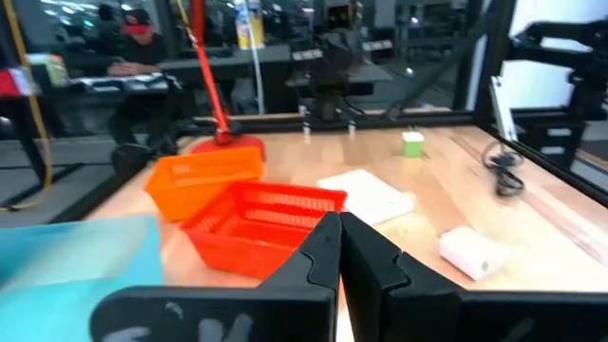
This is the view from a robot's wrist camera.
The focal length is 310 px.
camera range to the surface at 50,245 ... 31cm
the surface at 372,320 depth from viewpoint ... 7cm
depth at the surface at 238,206 ... 40cm
